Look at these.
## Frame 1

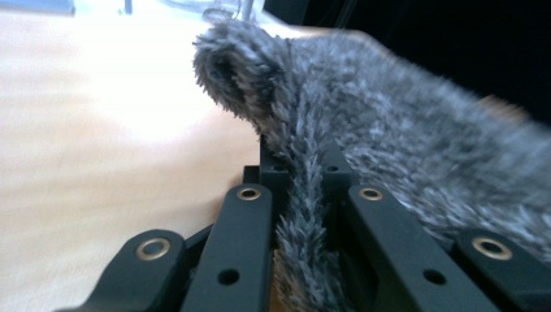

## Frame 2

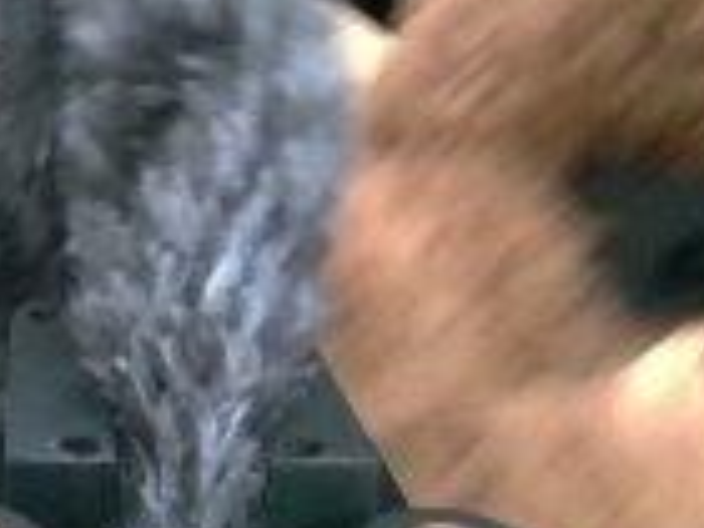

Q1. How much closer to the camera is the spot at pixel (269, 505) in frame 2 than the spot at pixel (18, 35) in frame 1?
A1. 0.192 m

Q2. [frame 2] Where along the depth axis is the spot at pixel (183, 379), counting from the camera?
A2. 0.089 m

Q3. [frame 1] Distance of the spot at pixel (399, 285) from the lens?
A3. 0.051 m

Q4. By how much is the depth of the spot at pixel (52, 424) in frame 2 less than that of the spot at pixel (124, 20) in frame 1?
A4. 0.269 m

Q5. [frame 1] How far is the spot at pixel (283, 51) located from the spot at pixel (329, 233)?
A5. 0.064 m

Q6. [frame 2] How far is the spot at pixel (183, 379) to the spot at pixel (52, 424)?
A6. 0.012 m

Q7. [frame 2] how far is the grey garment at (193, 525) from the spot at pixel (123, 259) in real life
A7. 0.025 m

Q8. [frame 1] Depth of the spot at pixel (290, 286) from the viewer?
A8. 0.080 m

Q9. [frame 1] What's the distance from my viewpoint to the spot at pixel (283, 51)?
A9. 0.100 m

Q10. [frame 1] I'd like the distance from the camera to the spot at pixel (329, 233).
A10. 0.086 m

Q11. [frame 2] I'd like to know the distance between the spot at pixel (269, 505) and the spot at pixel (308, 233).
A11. 0.026 m

